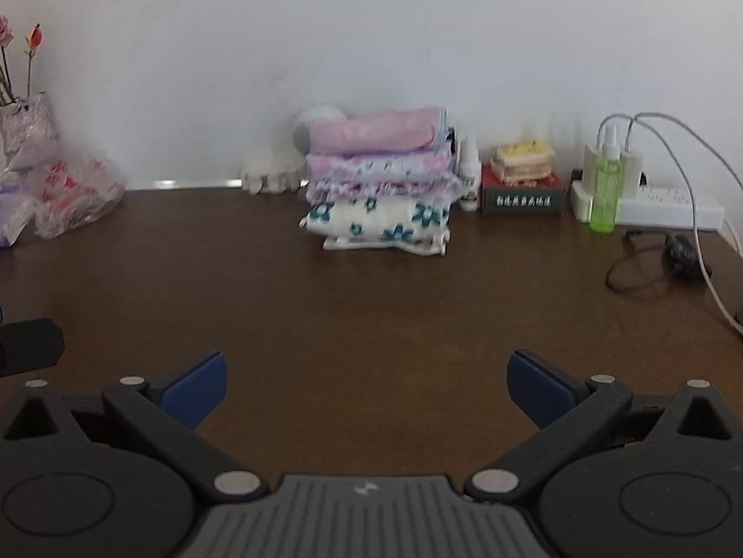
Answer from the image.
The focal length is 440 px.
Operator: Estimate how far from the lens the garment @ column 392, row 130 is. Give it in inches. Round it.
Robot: 17 inches
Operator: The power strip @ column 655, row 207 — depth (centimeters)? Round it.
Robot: 46 centimeters
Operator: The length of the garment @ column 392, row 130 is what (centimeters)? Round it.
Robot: 14 centimeters
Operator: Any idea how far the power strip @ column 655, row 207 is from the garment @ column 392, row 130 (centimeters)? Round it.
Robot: 34 centimeters
